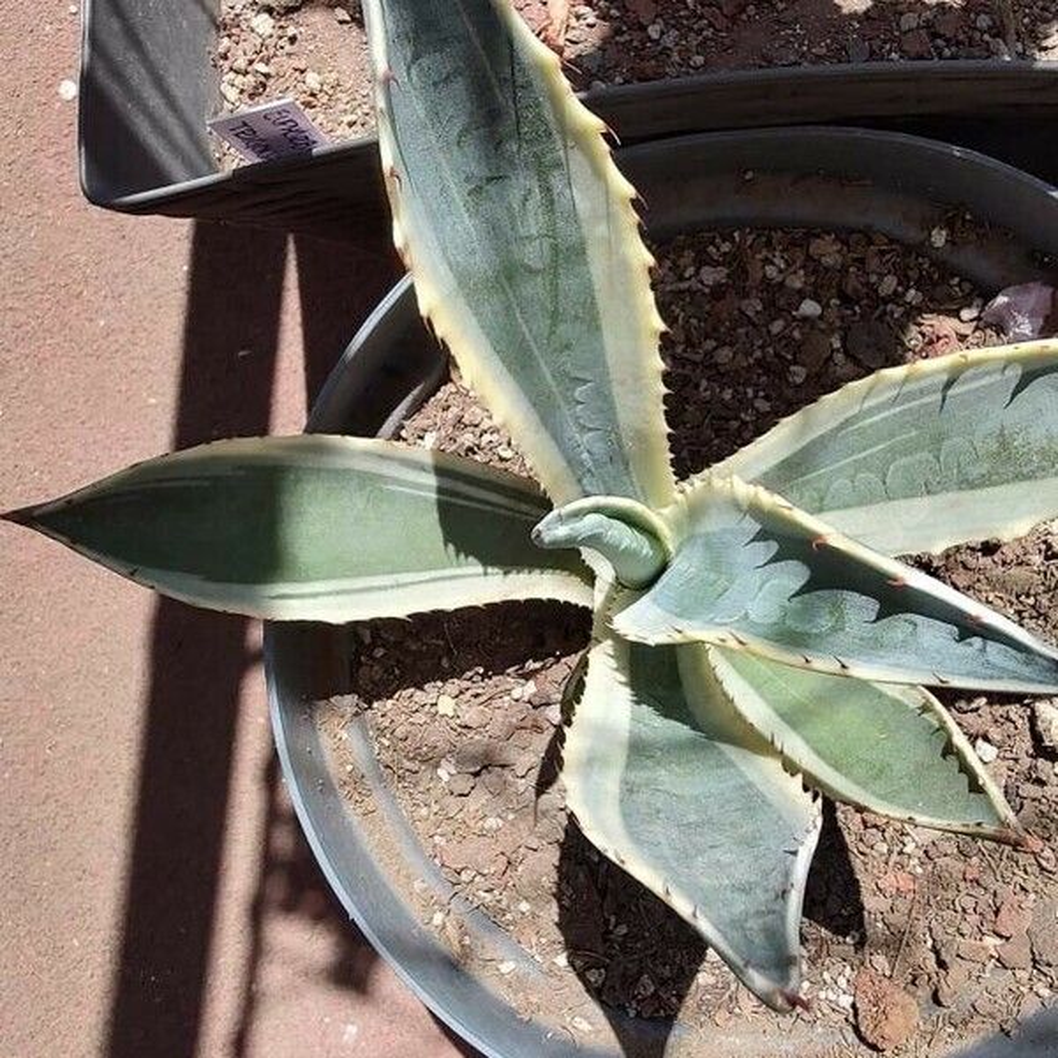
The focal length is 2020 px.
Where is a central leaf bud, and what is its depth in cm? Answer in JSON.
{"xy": [610, 536], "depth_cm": 66.2}
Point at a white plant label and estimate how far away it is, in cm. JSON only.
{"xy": [268, 131], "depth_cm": 82.5}
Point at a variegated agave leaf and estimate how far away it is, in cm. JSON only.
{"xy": [693, 806], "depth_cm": 68.4}
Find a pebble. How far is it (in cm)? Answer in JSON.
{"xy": [884, 1011], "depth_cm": 77.7}
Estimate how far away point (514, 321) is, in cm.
69.6
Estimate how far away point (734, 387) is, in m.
0.82
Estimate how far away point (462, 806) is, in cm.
82.4
